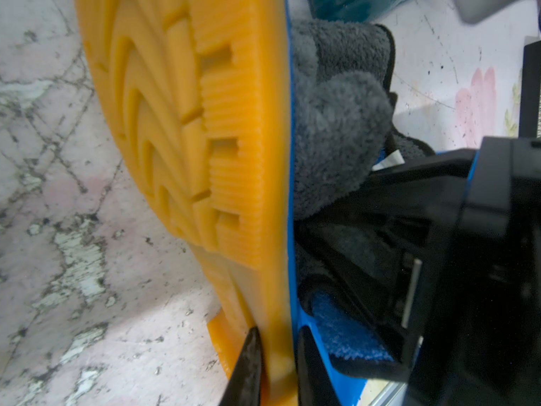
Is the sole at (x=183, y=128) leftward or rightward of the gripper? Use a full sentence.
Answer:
In this image, the sole at (x=183, y=128) sits on the gripper's left.
